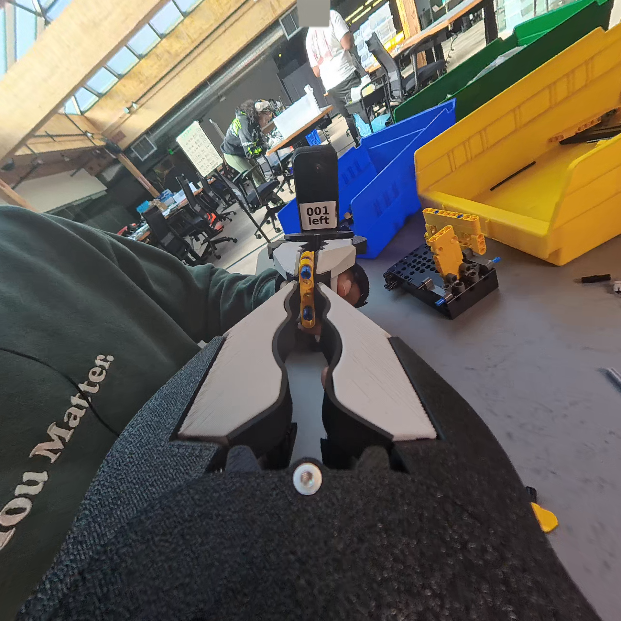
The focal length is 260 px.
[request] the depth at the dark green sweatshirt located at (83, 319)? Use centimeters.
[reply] 25cm
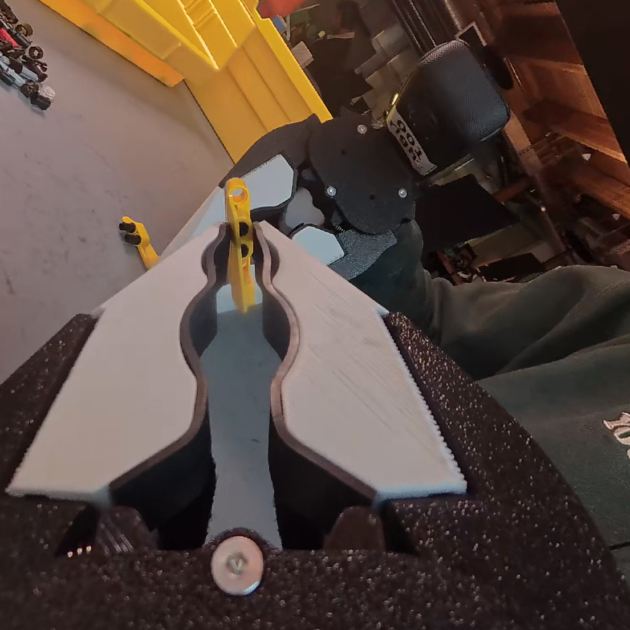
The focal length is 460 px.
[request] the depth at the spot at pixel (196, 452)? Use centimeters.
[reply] 7cm
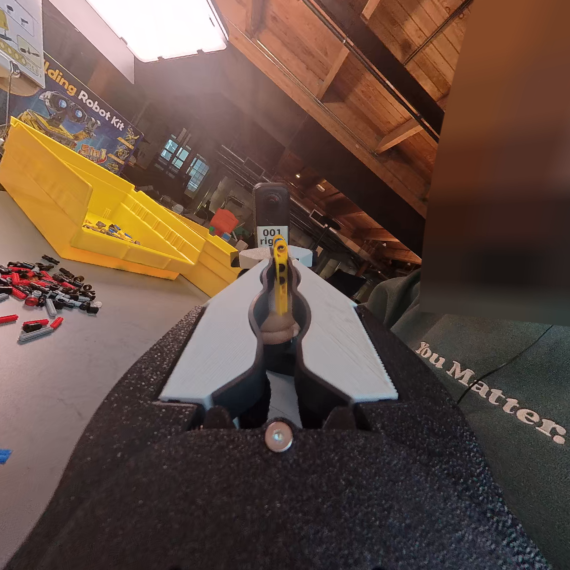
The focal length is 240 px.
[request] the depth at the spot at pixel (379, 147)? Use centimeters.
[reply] 369cm
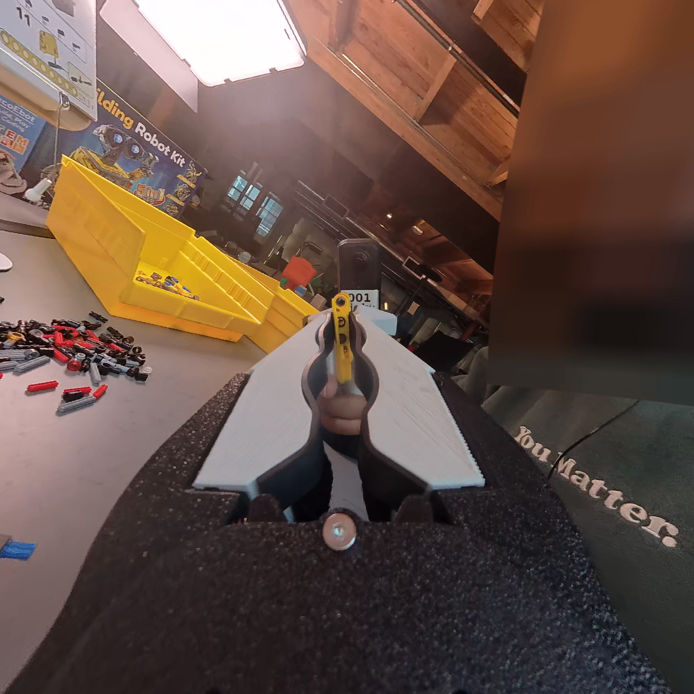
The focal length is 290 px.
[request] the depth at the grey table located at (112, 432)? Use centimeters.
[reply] 20cm
